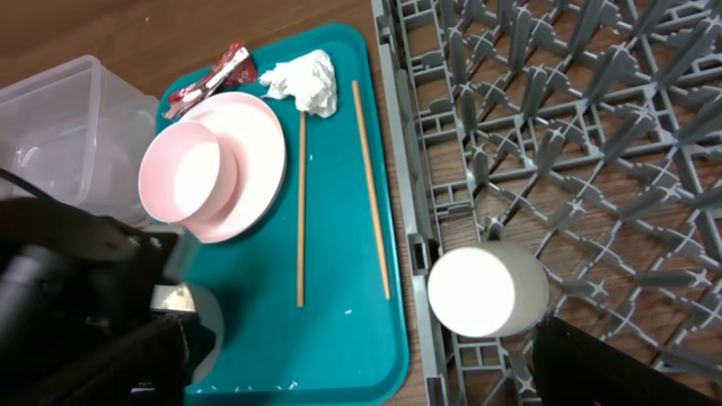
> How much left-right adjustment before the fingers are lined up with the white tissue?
Just about 6.4 centimetres to the left.
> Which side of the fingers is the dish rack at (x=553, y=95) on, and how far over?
I'd say 18.0 centimetres to the right.
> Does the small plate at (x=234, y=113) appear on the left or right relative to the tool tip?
Left, as far as I can tell.
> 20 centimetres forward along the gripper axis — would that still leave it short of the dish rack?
yes
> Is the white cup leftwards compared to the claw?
no
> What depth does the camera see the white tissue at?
It's about 39.8 centimetres away.
